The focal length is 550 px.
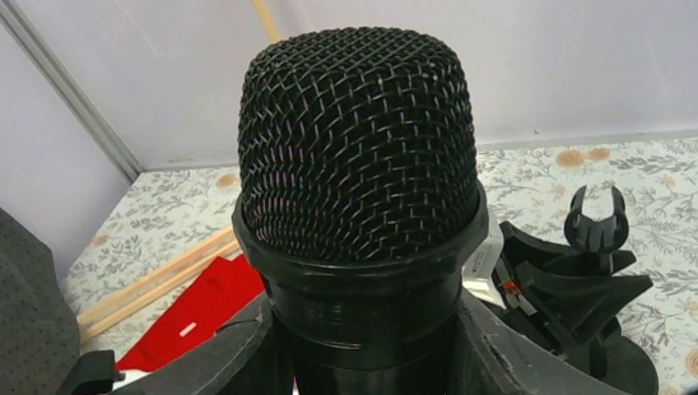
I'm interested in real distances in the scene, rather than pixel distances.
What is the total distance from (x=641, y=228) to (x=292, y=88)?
695mm

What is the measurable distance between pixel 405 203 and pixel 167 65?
3.146 ft

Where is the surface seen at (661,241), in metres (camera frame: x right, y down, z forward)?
(0.380, 0.053, 0.649)

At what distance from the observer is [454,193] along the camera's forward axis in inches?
3.81

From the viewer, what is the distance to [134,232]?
102.3cm

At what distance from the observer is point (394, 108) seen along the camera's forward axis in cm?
9.0

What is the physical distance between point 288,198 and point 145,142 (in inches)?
43.76

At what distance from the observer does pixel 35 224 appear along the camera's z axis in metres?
1.002

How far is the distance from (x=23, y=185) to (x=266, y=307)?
103.0cm

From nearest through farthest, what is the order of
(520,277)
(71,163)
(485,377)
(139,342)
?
(485,377), (520,277), (139,342), (71,163)

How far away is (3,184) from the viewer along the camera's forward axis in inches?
37.54

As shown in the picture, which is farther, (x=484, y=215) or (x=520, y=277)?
(x=520, y=277)

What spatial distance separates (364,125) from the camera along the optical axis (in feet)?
0.296

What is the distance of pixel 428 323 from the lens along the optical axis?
10.7cm

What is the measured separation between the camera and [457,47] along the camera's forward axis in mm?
795

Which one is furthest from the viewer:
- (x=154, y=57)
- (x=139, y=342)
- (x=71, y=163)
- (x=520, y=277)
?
(x=71, y=163)

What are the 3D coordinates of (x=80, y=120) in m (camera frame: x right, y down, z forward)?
(-0.520, -0.149, 1.097)

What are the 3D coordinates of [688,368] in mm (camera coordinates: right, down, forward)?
(345, 174, 533)

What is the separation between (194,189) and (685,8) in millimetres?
840

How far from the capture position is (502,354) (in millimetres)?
90

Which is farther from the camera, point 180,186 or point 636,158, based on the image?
point 180,186

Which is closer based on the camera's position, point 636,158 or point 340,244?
point 340,244

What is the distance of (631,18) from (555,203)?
25.4 centimetres
